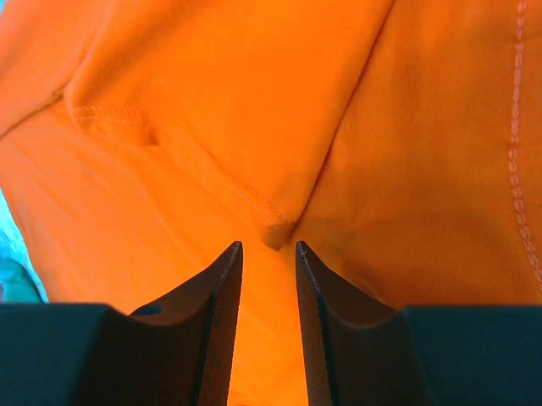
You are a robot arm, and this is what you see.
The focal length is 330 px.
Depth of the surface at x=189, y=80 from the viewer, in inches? 6 inches
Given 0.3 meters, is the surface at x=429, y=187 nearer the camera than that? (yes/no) Yes
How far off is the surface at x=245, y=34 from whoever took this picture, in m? 0.14 meters
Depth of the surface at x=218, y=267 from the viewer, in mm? 110 millimeters
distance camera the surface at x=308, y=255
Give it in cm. 12 centimeters
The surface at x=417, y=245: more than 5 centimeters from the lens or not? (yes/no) Yes
